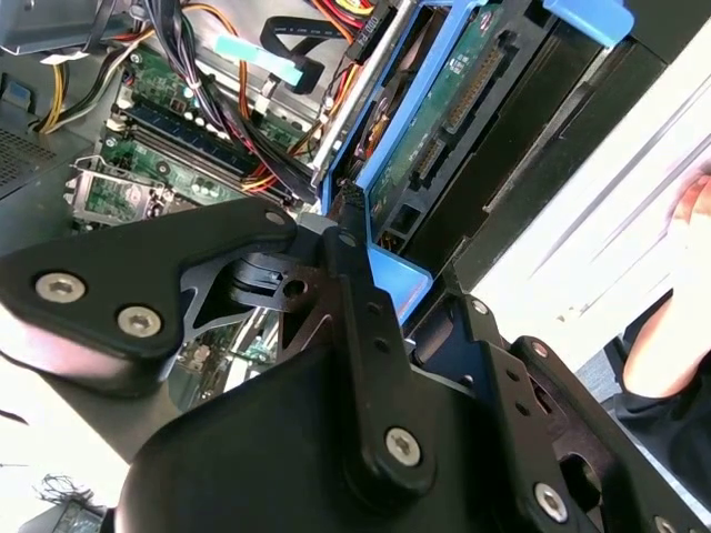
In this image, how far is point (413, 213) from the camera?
0.141 metres

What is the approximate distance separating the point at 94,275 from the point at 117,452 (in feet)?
0.090

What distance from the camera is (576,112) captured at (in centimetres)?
18.9

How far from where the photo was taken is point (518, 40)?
11.9 centimetres

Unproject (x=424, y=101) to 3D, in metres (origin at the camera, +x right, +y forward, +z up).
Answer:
(0.022, 0.136, 0.050)

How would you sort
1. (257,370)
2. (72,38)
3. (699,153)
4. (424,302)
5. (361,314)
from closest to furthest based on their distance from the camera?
(361,314) → (424,302) → (72,38) → (699,153) → (257,370)

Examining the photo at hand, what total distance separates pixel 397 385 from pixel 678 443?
2.238 ft

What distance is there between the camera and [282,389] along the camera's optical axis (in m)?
0.071

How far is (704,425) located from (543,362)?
609mm

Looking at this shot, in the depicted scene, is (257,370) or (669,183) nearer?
(669,183)

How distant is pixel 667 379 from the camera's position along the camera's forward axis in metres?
0.552

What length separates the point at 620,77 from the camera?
0.180 meters

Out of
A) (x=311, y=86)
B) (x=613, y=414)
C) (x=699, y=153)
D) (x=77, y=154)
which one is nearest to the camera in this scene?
(x=311, y=86)

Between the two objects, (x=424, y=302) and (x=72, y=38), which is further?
(x=72, y=38)

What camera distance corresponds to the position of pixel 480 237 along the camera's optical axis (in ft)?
0.723

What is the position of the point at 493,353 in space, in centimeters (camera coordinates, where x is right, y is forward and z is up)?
(3.1, 9.7, -2.0)

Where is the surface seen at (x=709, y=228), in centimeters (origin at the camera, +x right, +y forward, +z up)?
(30.1, 36.8, 3.1)

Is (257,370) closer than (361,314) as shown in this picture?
No

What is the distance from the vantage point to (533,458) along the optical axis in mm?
72

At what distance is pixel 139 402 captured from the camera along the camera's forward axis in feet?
0.219

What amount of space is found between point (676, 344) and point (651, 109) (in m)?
0.295

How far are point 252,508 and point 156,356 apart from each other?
2.5 centimetres
